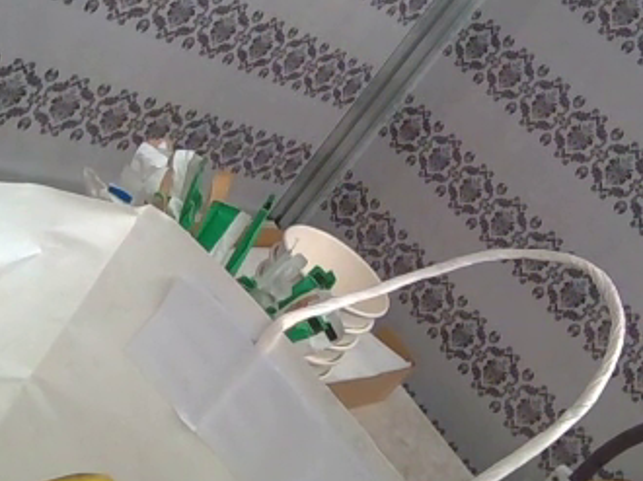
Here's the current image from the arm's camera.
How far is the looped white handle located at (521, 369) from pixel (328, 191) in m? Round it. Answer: 0.36 m
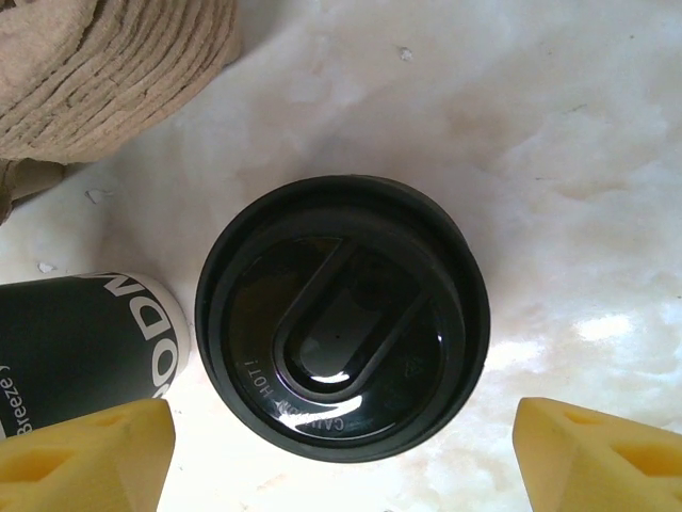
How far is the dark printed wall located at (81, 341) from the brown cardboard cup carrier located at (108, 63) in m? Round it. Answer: 0.09 m
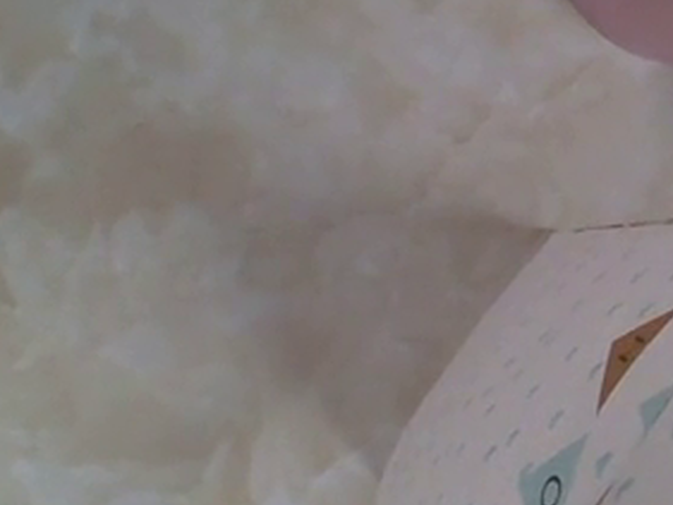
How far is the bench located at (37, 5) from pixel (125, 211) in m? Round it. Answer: 0.08 m
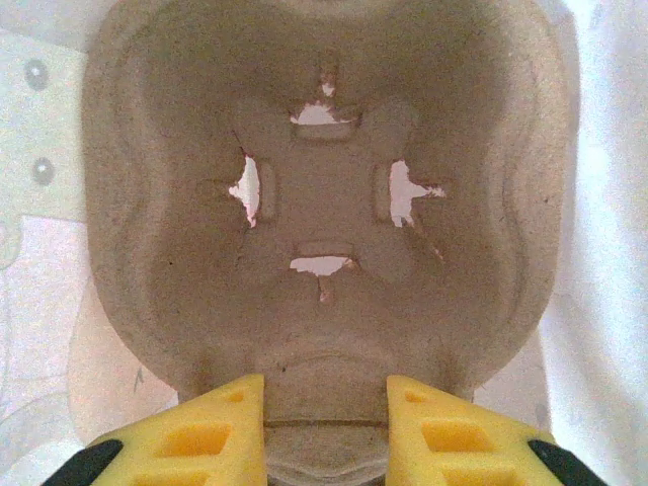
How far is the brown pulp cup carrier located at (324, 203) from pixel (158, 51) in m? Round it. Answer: 0.05 m
